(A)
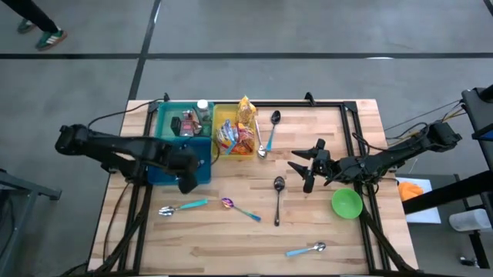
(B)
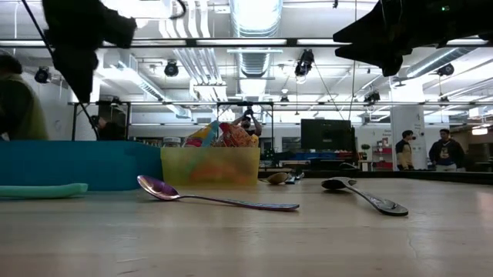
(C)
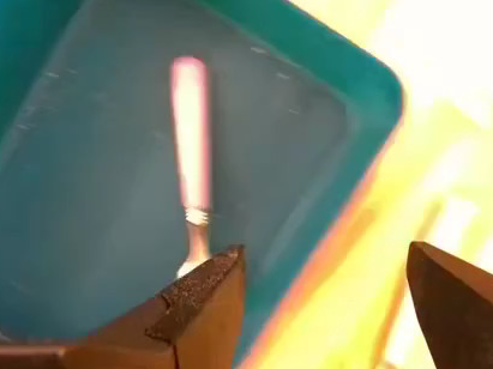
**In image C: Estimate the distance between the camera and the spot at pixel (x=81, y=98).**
23.7 centimetres

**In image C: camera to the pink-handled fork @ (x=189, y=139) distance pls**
22.9 centimetres

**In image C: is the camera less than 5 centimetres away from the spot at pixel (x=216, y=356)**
nope

